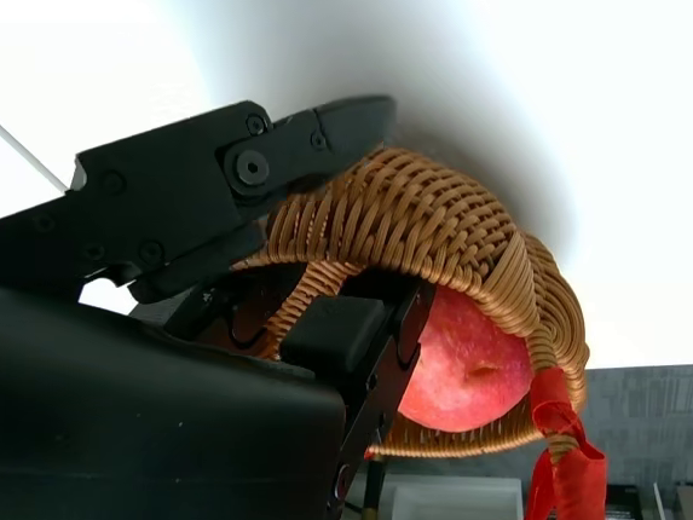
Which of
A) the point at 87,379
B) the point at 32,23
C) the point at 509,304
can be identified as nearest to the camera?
the point at 87,379

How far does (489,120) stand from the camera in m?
0.194

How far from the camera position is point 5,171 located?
26.6 cm

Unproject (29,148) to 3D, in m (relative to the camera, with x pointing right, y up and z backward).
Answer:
(-0.168, 0.059, -0.251)

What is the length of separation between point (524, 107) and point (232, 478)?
0.172 meters

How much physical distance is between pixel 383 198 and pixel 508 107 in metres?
0.082

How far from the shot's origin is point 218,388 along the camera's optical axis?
7.1cm

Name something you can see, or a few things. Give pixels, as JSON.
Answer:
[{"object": "apple", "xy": [466, 360]}]

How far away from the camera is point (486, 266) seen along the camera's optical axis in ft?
0.446

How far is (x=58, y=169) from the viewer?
26.1 cm

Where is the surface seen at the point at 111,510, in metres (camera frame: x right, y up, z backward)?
(-0.031, -0.033, -0.062)

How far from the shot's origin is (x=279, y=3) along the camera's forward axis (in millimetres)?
179

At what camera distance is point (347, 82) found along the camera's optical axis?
19.7 cm

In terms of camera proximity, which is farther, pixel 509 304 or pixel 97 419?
pixel 509 304

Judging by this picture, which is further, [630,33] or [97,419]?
[630,33]

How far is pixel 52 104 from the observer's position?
229mm

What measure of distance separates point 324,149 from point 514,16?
4.32 inches
